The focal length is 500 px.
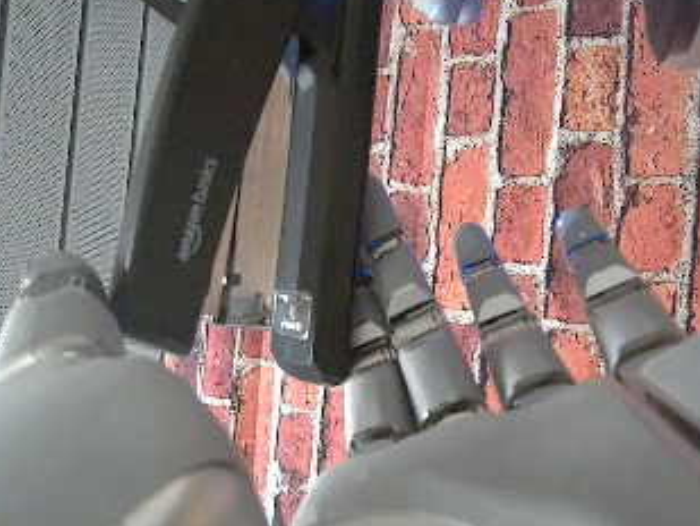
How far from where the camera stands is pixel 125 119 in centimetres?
153.2

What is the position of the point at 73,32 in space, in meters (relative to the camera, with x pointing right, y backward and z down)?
(-0.714, -1.365, -0.543)

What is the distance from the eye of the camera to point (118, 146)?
1513mm

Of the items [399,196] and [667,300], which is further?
[399,196]

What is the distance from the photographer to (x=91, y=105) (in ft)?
4.683

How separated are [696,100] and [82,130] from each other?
4.580ft

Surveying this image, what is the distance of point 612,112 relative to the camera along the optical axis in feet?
1.835

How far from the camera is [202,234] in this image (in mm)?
137

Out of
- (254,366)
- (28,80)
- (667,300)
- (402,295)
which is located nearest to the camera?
(402,295)

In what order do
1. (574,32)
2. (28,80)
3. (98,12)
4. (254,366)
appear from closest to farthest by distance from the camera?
(574,32), (254,366), (28,80), (98,12)

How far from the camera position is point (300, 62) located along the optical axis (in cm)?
16.0

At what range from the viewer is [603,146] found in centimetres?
55.9

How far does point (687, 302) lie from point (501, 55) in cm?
32.9

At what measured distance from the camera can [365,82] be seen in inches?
6.38

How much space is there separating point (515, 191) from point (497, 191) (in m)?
0.021

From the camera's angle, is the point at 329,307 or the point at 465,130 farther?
the point at 465,130

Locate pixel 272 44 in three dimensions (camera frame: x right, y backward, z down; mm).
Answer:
(-21, -146, -56)

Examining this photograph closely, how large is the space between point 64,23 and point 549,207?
1.319m

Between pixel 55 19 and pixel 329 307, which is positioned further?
pixel 55 19

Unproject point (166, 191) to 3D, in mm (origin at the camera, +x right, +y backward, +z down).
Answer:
(-48, -136, -17)

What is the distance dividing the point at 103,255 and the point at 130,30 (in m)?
0.612

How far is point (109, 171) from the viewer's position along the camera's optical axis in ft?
4.879

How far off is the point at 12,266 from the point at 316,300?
1356mm
